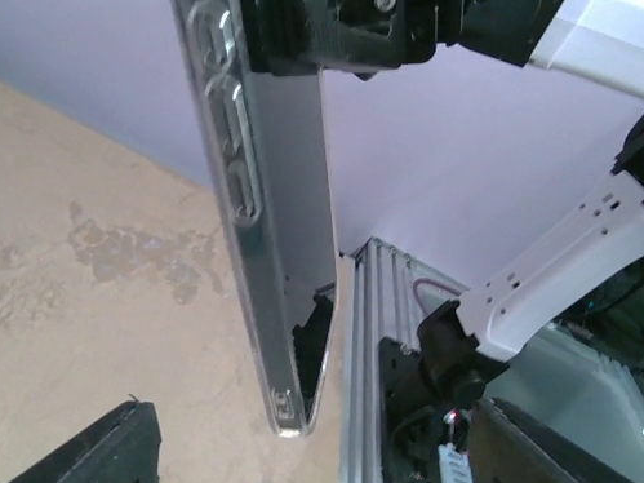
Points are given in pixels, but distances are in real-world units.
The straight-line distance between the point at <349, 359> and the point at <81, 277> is 0.31 m.
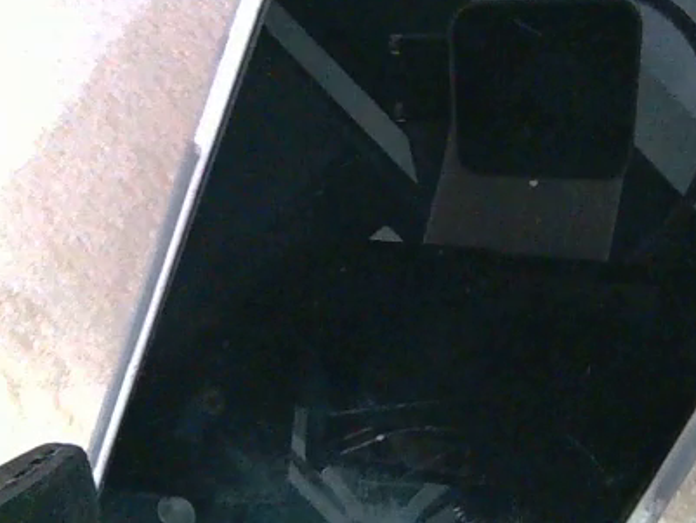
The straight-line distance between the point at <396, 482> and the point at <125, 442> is 0.04 m.
